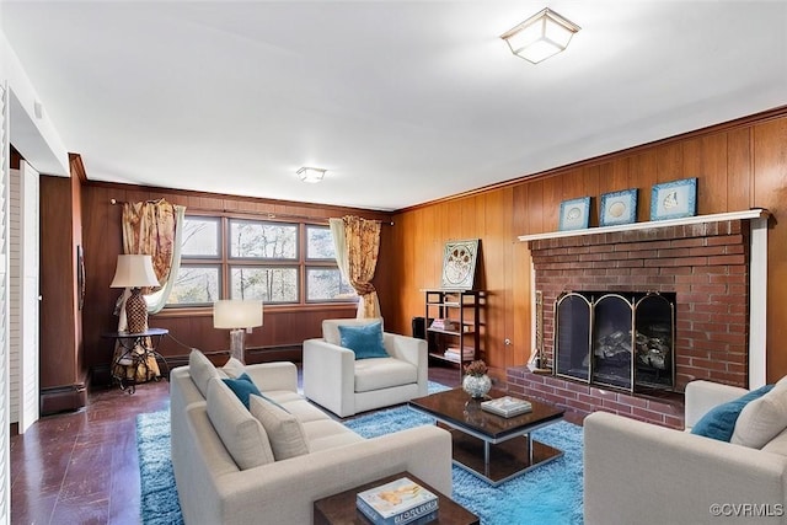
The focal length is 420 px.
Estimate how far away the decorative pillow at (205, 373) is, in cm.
224.2
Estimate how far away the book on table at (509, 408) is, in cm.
275.8
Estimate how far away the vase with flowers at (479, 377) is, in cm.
300.6
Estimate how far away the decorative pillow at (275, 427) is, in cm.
156.6
